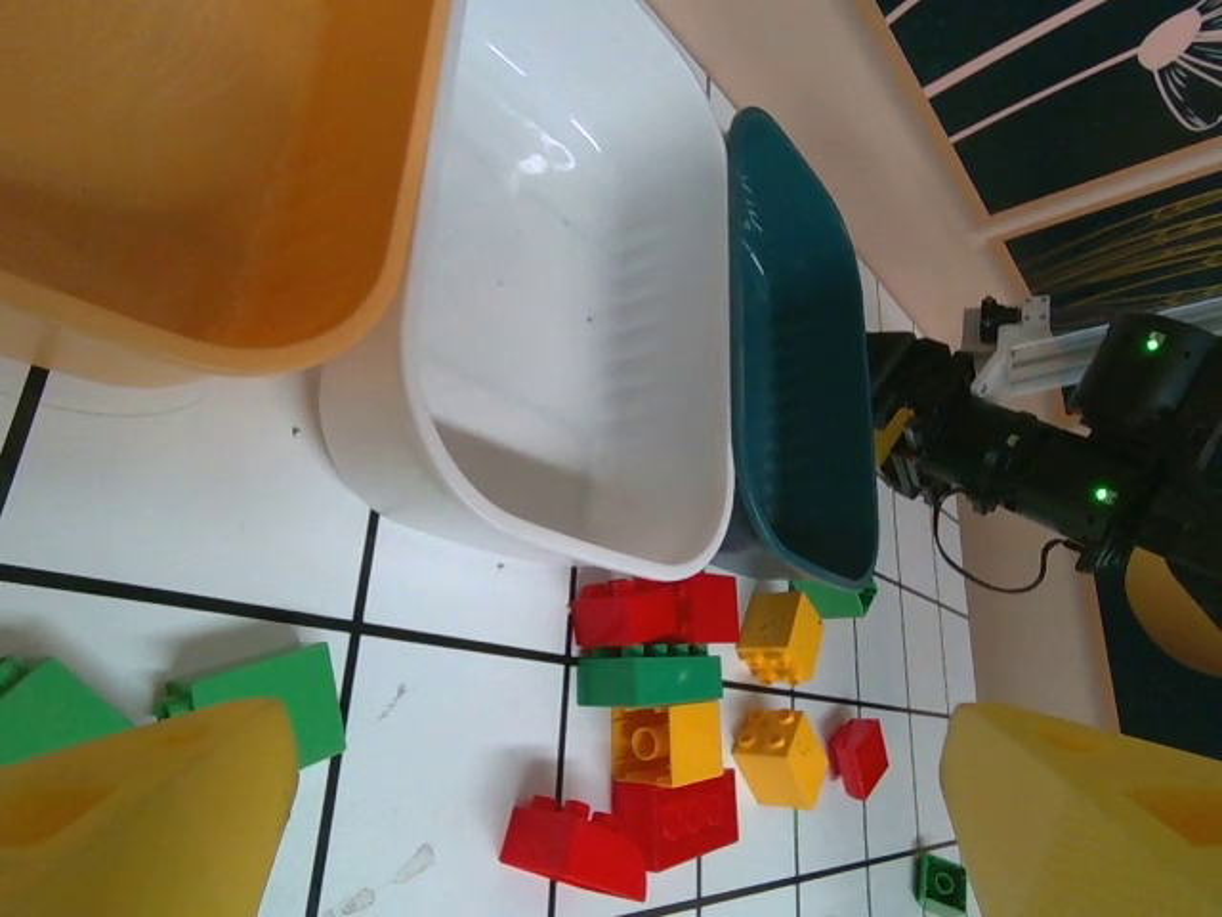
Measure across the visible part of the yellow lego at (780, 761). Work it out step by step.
Physical size ≈ 5.1 cm
Opposite edges: (777, 804), (784, 709)
Apparent size = √((784 − 777)² + (804 − 709)²) = 95 px
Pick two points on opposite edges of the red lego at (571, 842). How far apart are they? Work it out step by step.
Physical size ≈ 5.2 cm
Opposite edges: (508, 823), (644, 864)
Apparent size = √((644 − 508)² + (864 − 823)²) = 142 px
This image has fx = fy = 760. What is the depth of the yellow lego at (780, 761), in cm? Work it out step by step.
Distance from the camera = focal length × physical size ÷ apparent size = 760 × 5.1 ÷ 95 = 40.8 cm
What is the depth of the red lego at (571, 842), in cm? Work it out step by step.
Distance from the camera = focal length × physical size ÷ apparent size = 760 × 5.2 ÷ 142 = 27.8 cm
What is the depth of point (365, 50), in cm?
24.1
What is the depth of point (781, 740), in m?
0.38
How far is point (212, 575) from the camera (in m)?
0.21
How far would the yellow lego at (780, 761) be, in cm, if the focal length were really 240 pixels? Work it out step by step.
Distance from the camera = focal length × physical size ÷ apparent size = 240 × 5.1 ÷ 95 = 12.9 cm
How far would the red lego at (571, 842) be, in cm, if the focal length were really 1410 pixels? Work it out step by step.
Distance from the camera = focal length × physical size ÷ apparent size = 1410 × 5.2 ÷ 142 = 51.6 cm
